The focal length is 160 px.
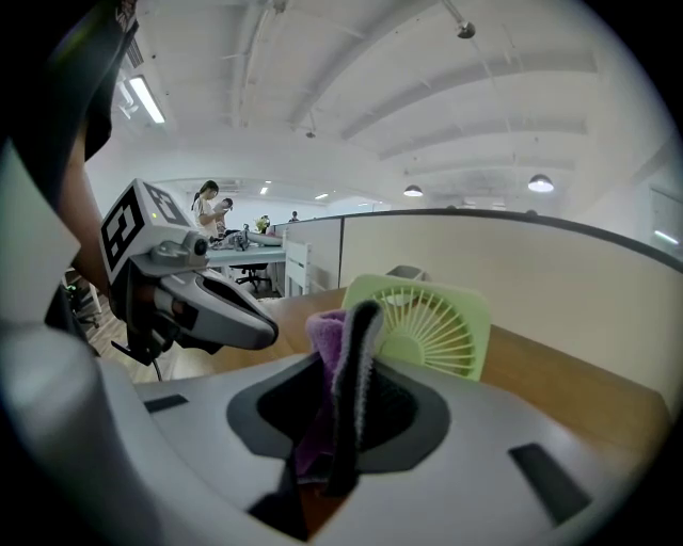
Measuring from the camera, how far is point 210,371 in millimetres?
178

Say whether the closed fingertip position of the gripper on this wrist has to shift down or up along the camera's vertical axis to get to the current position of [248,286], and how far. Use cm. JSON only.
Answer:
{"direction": "down", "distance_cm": 17.8}

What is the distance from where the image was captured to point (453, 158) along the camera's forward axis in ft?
11.29

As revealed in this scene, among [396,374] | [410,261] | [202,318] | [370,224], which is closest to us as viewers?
[396,374]

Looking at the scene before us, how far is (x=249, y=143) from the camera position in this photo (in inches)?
113.01

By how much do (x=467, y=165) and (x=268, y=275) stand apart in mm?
5923

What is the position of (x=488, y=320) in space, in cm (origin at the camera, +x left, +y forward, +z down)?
(-11.6, 10.0, 3.9)

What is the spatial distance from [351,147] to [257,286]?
4.42m

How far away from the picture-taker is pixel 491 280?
311 millimetres

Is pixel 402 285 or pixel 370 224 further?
pixel 370 224

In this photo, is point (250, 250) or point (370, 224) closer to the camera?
point (370, 224)

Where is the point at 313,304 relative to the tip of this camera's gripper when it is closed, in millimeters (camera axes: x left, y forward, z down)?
(73, 307, 31)

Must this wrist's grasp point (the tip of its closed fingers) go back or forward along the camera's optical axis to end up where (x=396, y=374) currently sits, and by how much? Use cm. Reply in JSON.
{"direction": "back", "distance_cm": 3.6}

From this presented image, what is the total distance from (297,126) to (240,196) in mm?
2646

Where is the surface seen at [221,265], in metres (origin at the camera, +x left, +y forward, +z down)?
(0.850, 0.961, -0.052)

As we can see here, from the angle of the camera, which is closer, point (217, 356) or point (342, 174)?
point (217, 356)

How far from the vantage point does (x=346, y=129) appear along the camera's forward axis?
3210 millimetres

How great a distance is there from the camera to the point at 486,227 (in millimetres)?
311

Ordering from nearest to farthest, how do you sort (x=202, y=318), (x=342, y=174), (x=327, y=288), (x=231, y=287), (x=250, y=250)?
1. (x=202, y=318)
2. (x=231, y=287)
3. (x=327, y=288)
4. (x=250, y=250)
5. (x=342, y=174)

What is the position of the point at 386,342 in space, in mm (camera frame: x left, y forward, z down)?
(-36, 124, 58)

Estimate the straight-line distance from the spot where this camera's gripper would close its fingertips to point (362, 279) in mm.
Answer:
70

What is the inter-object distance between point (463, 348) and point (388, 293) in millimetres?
76

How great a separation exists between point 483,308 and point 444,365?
5.6 centimetres

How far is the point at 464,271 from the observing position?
367 millimetres

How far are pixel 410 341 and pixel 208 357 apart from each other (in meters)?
0.30

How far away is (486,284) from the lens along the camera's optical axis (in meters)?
0.32

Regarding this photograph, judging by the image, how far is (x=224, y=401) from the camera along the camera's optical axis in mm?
41
